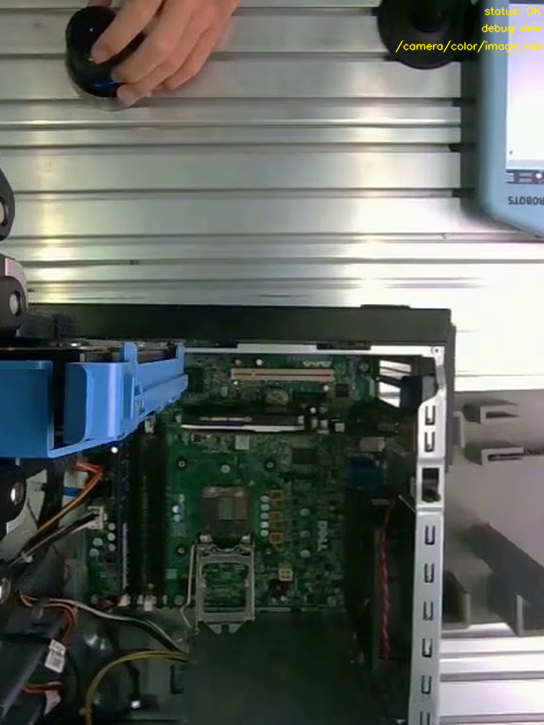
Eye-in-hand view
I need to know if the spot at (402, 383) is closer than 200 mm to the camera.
nope
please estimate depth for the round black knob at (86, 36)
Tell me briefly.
I'd estimate 402 mm.
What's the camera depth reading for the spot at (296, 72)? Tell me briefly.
It's 465 mm away.
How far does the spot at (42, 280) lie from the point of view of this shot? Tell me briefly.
Approximately 461 mm.
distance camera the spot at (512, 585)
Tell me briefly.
That's 417 mm.
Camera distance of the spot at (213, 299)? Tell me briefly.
470 mm or so.
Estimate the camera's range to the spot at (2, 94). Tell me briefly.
453 mm or so.
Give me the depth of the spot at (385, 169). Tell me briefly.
Looks like 473 mm.
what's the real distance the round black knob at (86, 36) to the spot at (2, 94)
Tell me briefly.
My estimate is 106 mm.
